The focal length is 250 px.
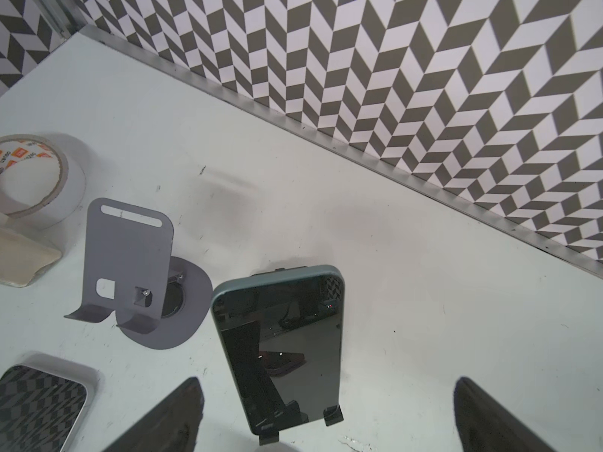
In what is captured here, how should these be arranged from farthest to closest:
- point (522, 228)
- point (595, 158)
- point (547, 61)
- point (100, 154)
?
point (522, 228) → point (100, 154) → point (595, 158) → point (547, 61)

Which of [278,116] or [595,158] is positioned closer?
[595,158]

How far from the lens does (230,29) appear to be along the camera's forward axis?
1.053 feet

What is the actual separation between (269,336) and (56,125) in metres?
0.364

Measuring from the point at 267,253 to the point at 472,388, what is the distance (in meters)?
0.238

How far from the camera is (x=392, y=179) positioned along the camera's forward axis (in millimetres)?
362

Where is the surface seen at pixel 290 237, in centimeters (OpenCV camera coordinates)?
(-1.1, 1.5, 30.3)

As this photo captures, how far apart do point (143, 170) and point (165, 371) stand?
212 mm

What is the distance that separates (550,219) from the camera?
1.057 feet

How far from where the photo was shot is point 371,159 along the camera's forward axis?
1.222ft

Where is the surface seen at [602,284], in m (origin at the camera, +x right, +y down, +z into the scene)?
(0.424, 0.074, 0.317)

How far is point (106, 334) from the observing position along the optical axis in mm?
249

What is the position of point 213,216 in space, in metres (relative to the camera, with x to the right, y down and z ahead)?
(-0.101, -0.008, 0.304)

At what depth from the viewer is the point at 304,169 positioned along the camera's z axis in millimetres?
342

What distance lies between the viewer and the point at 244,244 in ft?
0.967

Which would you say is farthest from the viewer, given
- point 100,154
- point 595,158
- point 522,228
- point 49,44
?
point 49,44

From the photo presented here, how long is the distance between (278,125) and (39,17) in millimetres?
361

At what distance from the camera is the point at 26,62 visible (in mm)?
411

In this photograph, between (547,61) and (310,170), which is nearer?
(547,61)

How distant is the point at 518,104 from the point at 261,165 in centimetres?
28.1

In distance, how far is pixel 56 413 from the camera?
0.217m

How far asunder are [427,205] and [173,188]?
32.5 cm
